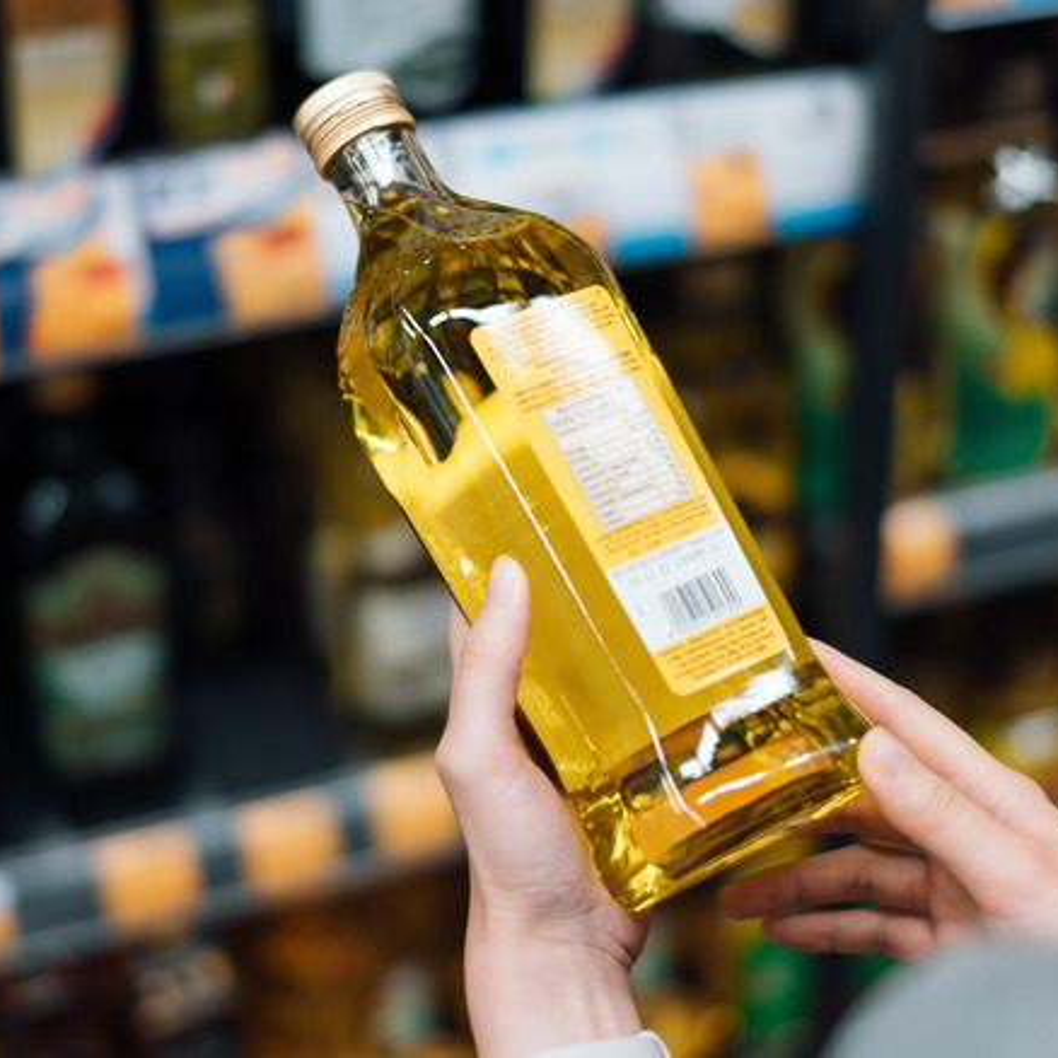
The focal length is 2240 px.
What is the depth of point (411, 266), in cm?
77.3
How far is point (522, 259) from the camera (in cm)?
77.3
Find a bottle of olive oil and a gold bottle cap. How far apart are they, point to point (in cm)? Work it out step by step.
Bottle of olive oil: pixel (578, 515), depth ~ 74.1 cm
Gold bottle cap: pixel (349, 114), depth ~ 73.2 cm
Offset in the image plane ~ 15.1 cm
Depth offset = 74.1 - 73.2 = 0.9 cm
Distance = sqrt(offset in the image plane**2 + depth offset**2) = sqrt(15.1**2 + 0.9**2) = 15.1 cm
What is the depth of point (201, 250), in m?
0.951
